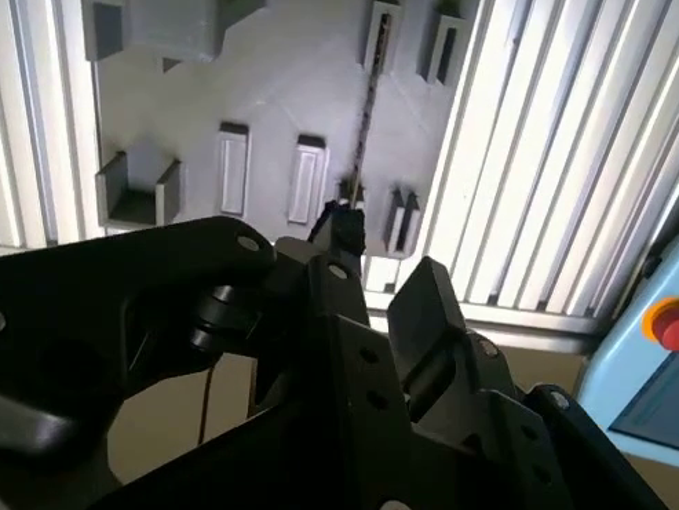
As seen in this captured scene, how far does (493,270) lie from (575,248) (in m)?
0.060

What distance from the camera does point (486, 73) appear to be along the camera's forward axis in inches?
12.95

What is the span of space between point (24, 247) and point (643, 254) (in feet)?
1.446

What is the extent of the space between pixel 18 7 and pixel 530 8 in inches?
11.23

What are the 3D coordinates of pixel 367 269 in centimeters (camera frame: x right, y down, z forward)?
(2.0, 1.1, 39.3)

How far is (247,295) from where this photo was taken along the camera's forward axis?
10.4 centimetres

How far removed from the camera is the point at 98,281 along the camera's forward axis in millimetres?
85

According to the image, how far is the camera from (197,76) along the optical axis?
322 mm

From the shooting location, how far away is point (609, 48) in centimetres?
32.2

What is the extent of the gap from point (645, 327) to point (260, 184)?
0.281m

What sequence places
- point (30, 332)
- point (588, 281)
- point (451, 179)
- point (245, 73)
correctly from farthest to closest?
point (588, 281), point (451, 179), point (245, 73), point (30, 332)

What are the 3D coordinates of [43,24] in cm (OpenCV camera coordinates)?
(-16.5, -12.8, 31.6)

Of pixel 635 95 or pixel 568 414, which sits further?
pixel 635 95

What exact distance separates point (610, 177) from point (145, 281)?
1.147 feet

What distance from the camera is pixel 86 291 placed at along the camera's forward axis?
0.082m

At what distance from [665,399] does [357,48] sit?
0.348 metres

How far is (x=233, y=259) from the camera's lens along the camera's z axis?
104 millimetres

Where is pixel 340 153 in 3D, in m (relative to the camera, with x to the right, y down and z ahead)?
(0.001, -0.063, 0.344)

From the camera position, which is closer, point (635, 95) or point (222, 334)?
point (222, 334)

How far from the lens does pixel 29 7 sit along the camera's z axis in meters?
0.311

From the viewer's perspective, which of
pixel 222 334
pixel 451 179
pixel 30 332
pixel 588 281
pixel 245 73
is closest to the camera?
pixel 30 332

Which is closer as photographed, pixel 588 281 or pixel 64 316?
pixel 64 316

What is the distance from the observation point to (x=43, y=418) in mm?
63
